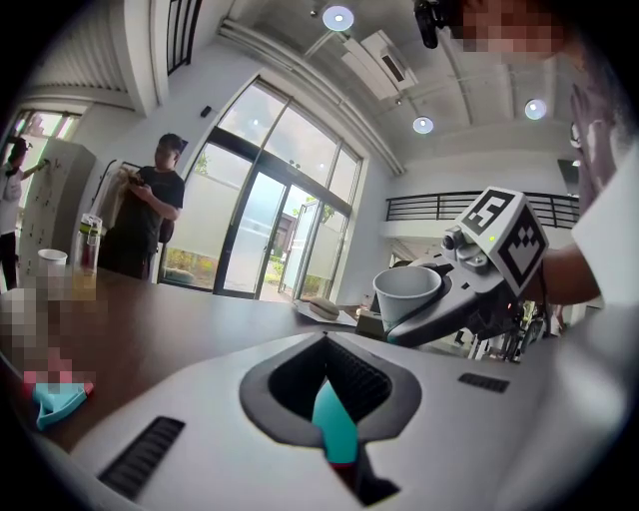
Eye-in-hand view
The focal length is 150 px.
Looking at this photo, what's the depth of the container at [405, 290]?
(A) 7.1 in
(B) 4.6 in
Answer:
(A)
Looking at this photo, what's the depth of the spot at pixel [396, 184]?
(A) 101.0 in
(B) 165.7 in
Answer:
(B)
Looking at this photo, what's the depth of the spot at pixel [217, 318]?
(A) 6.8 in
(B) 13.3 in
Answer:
(B)
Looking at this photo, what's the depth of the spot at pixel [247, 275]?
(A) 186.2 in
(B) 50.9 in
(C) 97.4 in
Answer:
(C)
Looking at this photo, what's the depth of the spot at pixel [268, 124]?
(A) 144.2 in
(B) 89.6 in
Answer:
(B)
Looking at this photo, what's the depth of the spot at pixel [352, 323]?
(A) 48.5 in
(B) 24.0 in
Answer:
(B)
